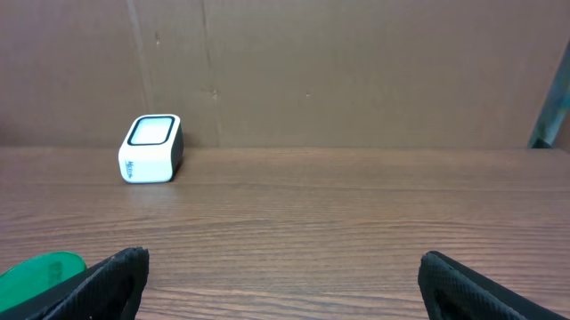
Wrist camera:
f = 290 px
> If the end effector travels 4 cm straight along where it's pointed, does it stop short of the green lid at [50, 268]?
yes
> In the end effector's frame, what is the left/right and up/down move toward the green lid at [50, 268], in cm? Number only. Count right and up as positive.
[-18.4, -10.1]
